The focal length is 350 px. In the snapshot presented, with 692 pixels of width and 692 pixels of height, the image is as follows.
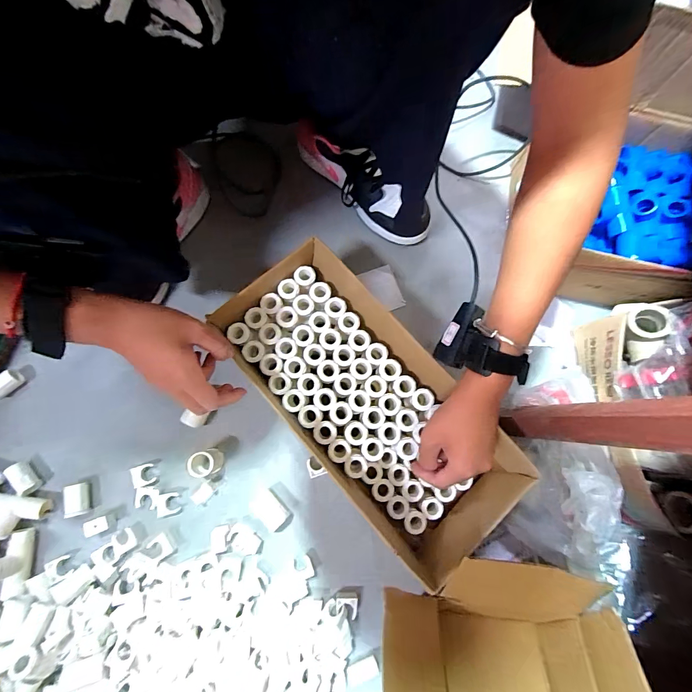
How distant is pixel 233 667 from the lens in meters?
0.403

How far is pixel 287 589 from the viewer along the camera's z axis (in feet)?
1.437

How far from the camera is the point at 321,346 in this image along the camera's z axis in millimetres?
434

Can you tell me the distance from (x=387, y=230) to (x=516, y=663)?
0.586 m

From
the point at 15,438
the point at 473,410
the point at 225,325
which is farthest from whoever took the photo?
the point at 15,438

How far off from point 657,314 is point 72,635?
2.549 feet

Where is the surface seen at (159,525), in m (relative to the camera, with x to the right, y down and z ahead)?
(-0.238, 0.229, 0.454)

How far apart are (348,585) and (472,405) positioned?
295mm

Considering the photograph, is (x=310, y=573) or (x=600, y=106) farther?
(x=310, y=573)

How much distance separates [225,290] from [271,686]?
50.4 centimetres

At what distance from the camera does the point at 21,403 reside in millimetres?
488

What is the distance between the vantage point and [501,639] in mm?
447

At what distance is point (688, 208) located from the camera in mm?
475

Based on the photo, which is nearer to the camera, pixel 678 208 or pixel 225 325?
pixel 225 325

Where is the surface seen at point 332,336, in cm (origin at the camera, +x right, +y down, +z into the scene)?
(-1.6, -1.1, 44.0)

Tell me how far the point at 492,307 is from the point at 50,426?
569 mm

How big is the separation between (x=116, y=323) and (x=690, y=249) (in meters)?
0.674

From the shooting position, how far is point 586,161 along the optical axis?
244 mm

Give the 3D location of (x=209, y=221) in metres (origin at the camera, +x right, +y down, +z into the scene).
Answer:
(-0.209, -0.192, 0.543)

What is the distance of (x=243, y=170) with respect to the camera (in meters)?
0.536

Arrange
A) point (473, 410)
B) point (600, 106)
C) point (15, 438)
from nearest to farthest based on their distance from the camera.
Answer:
point (600, 106)
point (473, 410)
point (15, 438)

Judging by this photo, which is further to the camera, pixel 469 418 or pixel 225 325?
pixel 225 325

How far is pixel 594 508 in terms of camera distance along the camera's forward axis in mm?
342
